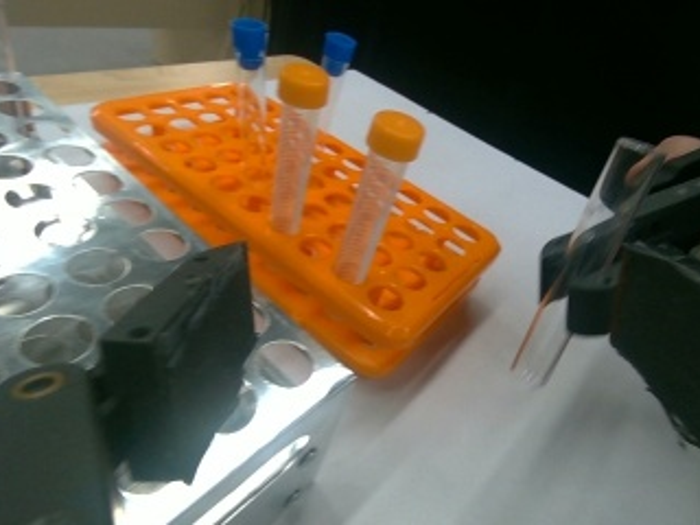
> Depth reading at the spot at (554,294)? (Unit: inches) Tell me briefly.
The spot at (554,294) sits about 6.4 in away.
> How far off is the spot at (506,62) from the spot at (554,294)? (Unit: inches) Tell me briefly.
I'd say 41.9 in.
> What is the distance between the camera and the spot at (677,383)? (Unit: inches) Tell me briefly.
It's about 2.9 in away.
> how far away is the spot at (523,141) from the spot at (698,230)
(Unit: inches) Tell me briefly.
That's roughly 38.8 in.
> Figure out whether the spot at (698,230) or the spot at (230,372) is nearer the camera. Tell me briefly.
Closer: the spot at (230,372)
